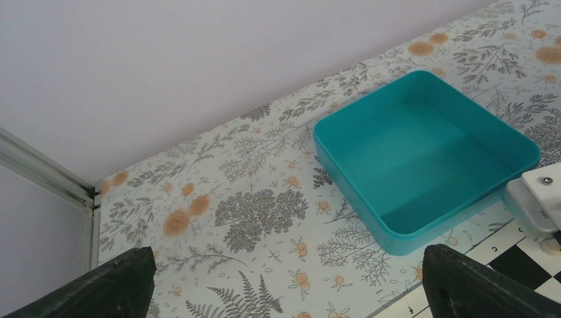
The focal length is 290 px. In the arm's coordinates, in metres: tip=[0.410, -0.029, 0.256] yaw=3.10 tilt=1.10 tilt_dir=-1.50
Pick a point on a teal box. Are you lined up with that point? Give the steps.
Teal box: pixel (423, 159)
Spot straight below the gripper: below the picture
Offset right in the picture ≈ 0.132 m
Offset up in the picture ≈ 0.195 m
Picture right, in the arm's axes = (cos(yaw), sin(yaw)) = (cos(3.10), sin(3.10)) = (-0.999, 0.042)
Picture up, in the arm's axes = (-sin(yaw), cos(yaw)) = (-0.042, -0.999)
Move = offset right × picture right + offset up × picture up = 0.132 × (-0.999, 0.042) + 0.195 × (-0.042, -0.999) = (-0.140, -0.189) m
Target = tip + move = (0.410, -0.029) + (-0.140, -0.189) = (0.270, -0.218) m
Length of the move = √((-0.140)² + (-0.189)²) = 0.235 m
Lined up (within 0.02 m)? 0.235 ≥ 0.02, so no
